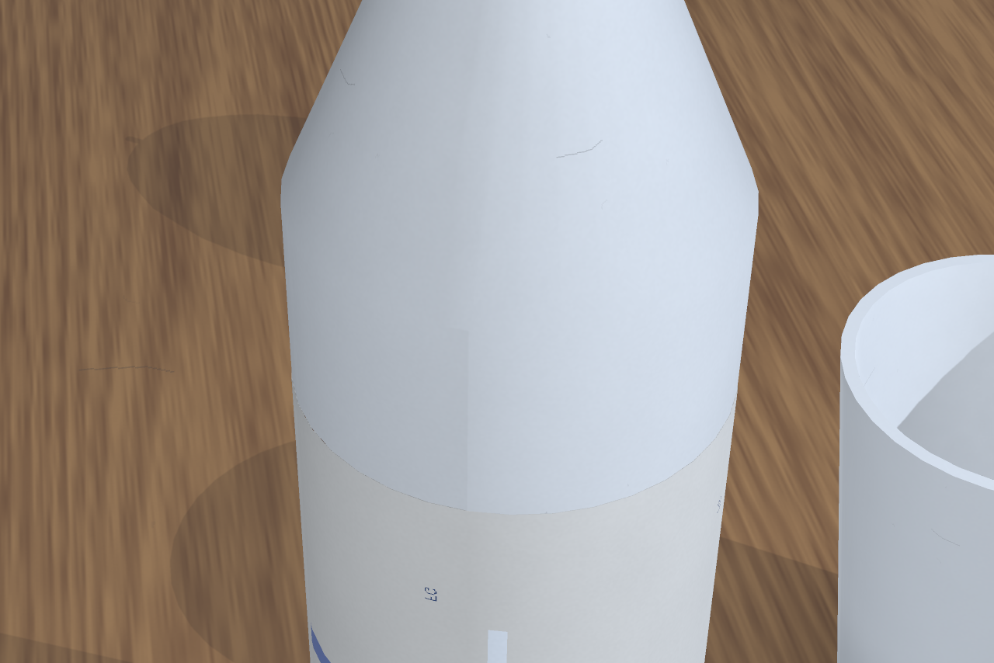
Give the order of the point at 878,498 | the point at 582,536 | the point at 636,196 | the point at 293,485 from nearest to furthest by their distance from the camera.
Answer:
the point at 636,196 → the point at 582,536 → the point at 878,498 → the point at 293,485

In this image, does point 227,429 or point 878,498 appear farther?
point 227,429

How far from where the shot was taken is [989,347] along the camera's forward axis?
44.6 cm

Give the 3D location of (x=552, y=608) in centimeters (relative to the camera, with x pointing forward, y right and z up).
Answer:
(31.6, 0.9, -4.5)

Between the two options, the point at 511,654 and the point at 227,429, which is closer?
the point at 511,654

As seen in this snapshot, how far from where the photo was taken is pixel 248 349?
570 mm

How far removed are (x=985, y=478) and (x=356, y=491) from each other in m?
0.135

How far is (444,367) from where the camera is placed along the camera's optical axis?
0.286m

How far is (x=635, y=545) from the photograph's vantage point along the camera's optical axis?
0.314 m

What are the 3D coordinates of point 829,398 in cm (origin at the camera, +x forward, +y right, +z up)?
(55.7, 9.5, -1.9)

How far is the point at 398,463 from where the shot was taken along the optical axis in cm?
30.2

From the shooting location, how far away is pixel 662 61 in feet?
0.915

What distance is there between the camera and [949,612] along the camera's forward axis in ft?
1.333

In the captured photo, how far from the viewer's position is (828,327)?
0.582 meters

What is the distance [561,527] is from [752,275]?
30.8 centimetres

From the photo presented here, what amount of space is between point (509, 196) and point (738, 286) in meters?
0.046

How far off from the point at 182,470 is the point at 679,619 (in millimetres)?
225

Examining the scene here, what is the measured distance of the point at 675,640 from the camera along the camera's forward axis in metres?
0.340

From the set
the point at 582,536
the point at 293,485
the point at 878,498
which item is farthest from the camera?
the point at 293,485

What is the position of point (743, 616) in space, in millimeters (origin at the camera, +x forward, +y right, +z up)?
(490, 62, -72)

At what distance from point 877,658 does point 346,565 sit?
0.157 meters

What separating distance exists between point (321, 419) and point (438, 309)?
41 mm

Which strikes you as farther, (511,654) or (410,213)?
(511,654)
